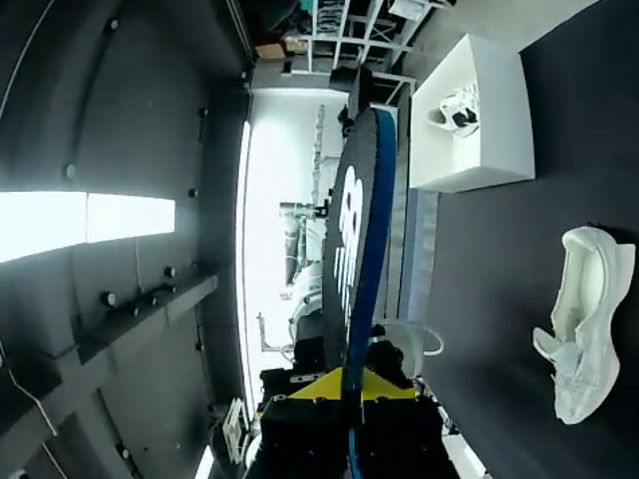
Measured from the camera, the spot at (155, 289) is 340cm away.
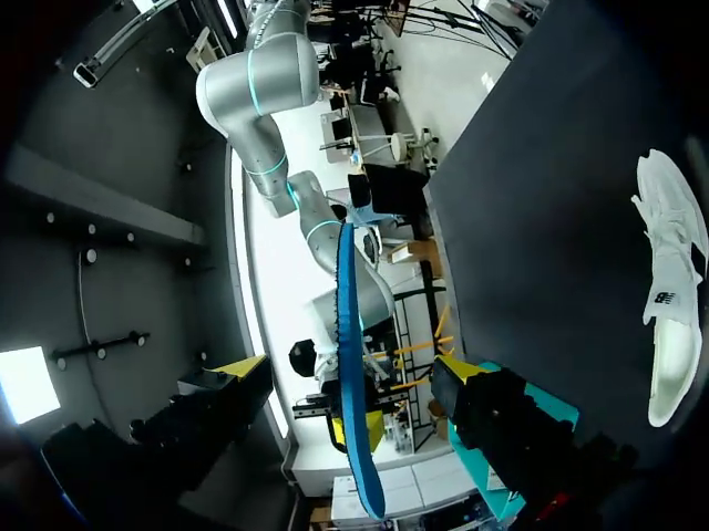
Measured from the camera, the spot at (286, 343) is 311cm away.
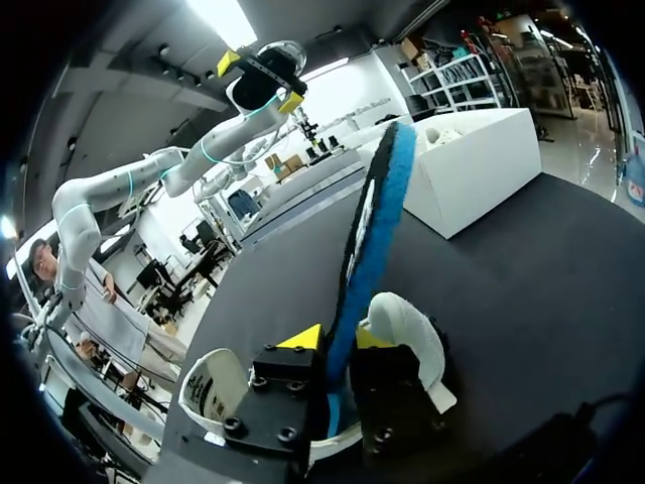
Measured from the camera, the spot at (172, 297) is 318cm away.
